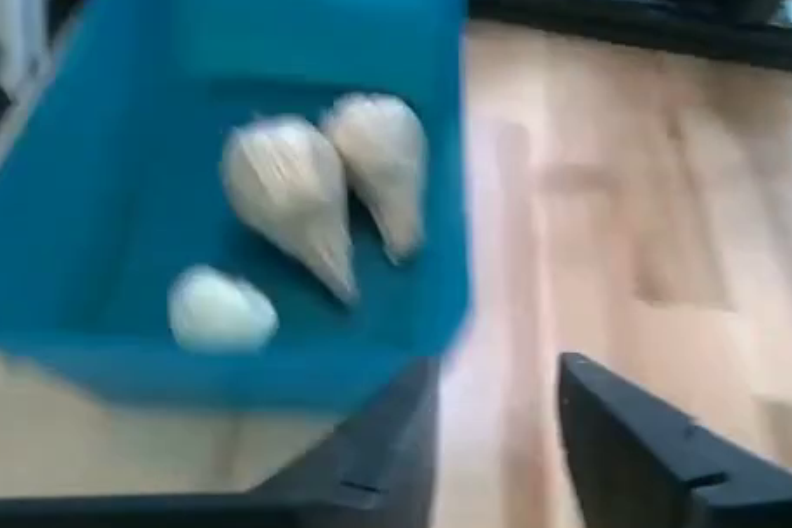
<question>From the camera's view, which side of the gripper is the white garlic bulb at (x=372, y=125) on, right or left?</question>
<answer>left</answer>
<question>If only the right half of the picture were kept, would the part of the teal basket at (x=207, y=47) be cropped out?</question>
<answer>yes</answer>
